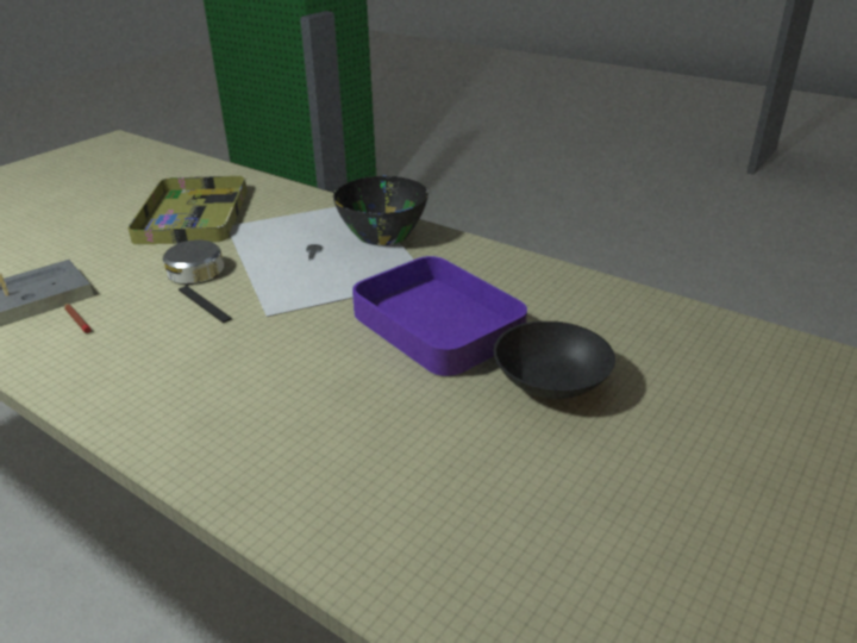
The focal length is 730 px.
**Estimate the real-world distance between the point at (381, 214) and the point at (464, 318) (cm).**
23.5

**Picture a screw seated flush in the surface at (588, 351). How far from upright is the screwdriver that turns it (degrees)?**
50

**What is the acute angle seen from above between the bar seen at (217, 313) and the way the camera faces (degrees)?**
43

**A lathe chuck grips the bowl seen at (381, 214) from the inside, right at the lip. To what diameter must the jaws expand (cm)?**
14.8

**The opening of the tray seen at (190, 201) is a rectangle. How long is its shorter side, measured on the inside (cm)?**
15.4

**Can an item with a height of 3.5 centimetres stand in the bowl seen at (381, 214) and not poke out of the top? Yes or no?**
Yes.

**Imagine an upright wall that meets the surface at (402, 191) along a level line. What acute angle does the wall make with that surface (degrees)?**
20

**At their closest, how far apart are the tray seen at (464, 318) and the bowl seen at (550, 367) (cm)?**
0.7

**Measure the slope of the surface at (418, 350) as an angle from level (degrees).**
90

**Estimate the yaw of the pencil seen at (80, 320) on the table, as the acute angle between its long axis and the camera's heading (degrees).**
40

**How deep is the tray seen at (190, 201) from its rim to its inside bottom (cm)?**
2.4

